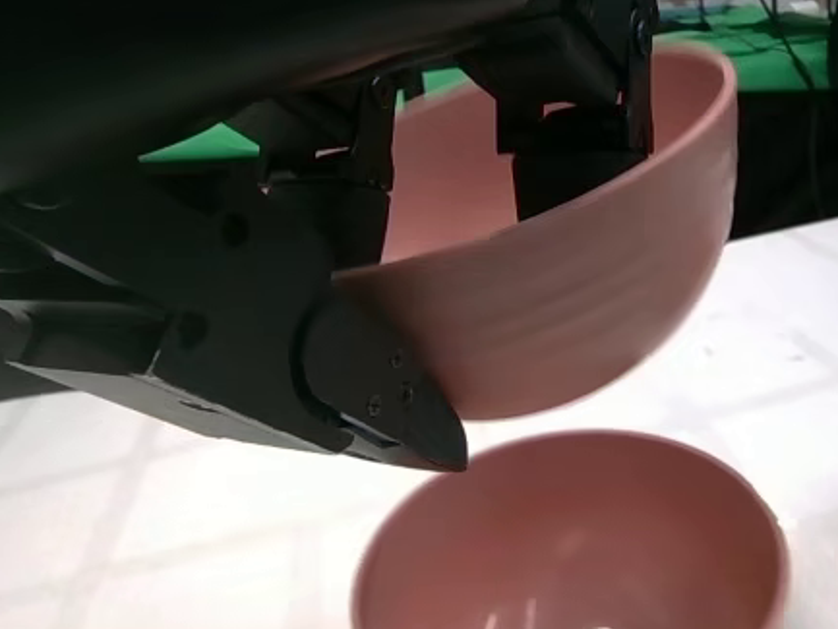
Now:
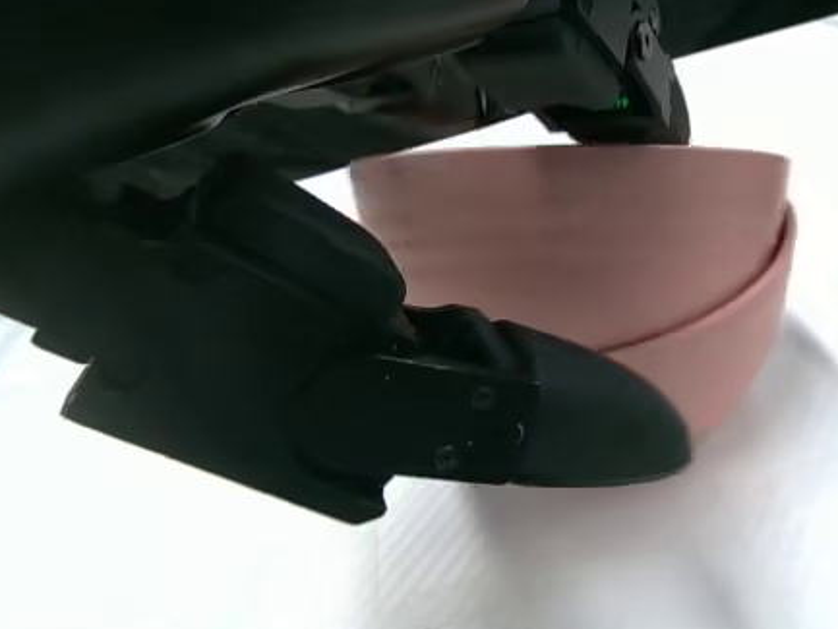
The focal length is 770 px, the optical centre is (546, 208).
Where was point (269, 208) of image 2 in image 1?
on the gripper
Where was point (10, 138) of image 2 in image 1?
on the gripper
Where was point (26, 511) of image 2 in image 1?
out of view
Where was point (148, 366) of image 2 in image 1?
on the gripper
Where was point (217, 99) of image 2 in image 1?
on the gripper
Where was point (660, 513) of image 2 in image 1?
out of view
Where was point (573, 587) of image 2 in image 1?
out of view
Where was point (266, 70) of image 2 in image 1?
on the gripper
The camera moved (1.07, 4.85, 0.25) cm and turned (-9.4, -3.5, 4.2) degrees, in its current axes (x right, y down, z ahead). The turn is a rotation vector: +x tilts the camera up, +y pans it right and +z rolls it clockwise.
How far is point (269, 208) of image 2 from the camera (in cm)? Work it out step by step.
Same point in image 1: it moves with the camera, so can't triangulate
Depth: about 9.2 cm
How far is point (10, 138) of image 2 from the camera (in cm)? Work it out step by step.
Same point in image 1: it moves with the camera, so can't triangulate
Depth: about 5.7 cm
